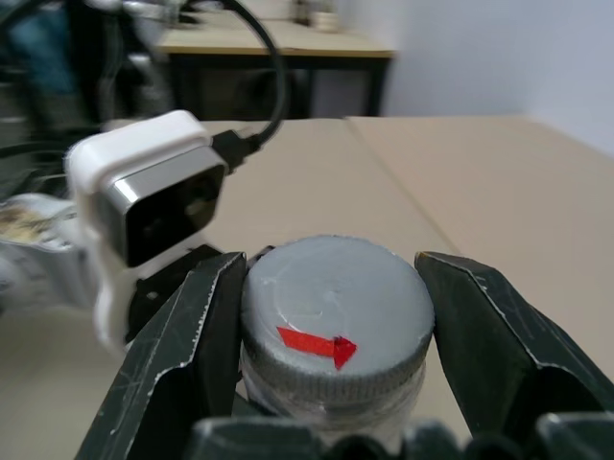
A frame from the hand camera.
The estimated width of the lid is 4.3 centimeters.
